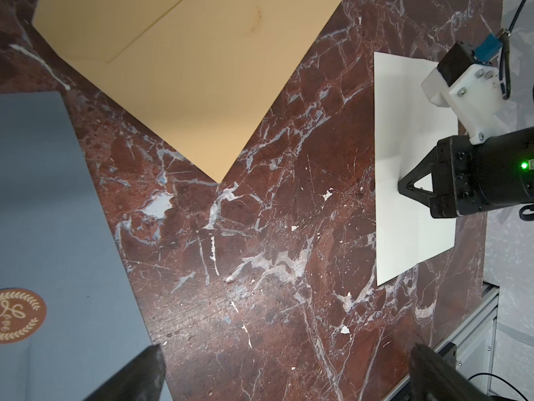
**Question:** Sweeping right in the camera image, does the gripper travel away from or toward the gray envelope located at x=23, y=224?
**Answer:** away from

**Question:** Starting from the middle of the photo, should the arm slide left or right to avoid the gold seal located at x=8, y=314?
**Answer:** right

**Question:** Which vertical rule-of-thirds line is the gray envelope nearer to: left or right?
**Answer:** left

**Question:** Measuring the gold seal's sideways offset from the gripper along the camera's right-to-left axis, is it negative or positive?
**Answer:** positive

